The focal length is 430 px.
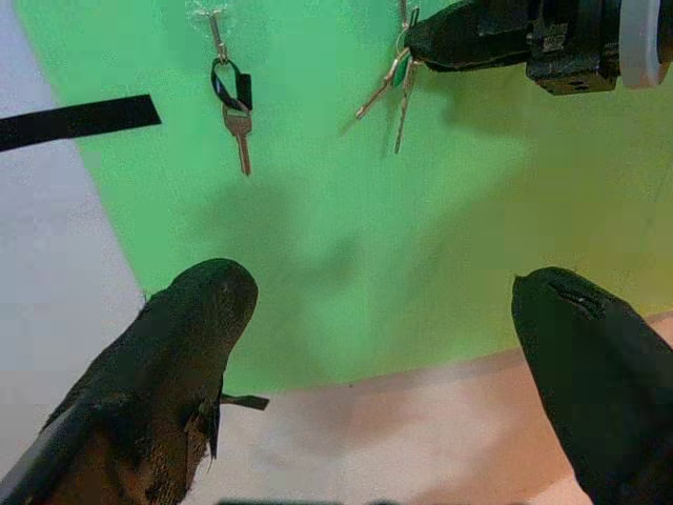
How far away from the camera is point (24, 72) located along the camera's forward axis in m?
0.216

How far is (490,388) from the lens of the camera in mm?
439

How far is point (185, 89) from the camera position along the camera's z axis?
0.233 meters

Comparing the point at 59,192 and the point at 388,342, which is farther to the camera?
the point at 388,342

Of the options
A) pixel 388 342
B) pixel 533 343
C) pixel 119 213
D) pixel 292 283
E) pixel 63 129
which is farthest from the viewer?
pixel 388 342

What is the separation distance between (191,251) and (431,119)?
0.179 metres

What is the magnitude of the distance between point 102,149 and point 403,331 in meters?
0.261

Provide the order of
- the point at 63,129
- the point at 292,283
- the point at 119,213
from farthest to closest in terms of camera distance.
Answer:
the point at 292,283, the point at 119,213, the point at 63,129

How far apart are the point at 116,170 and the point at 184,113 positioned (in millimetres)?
56

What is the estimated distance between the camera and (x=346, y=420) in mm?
427

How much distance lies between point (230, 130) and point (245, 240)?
77mm

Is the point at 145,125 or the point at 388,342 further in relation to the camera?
the point at 388,342

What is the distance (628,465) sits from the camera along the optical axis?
6.2cm

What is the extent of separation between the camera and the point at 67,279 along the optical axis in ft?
0.947

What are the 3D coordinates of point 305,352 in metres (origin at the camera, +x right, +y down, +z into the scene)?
(-0.030, 0.085, 0.364)

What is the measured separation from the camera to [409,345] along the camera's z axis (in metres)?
0.381

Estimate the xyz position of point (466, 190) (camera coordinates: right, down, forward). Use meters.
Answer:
(0.087, -0.043, 0.299)

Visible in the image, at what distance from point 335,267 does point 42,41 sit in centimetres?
21.3

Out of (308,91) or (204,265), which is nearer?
(204,265)

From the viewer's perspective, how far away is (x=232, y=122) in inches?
9.60

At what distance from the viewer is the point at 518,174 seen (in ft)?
0.976

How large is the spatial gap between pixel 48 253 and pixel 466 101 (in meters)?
0.281

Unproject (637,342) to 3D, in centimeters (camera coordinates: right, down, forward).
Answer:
(4.7, 1.4, 6.7)
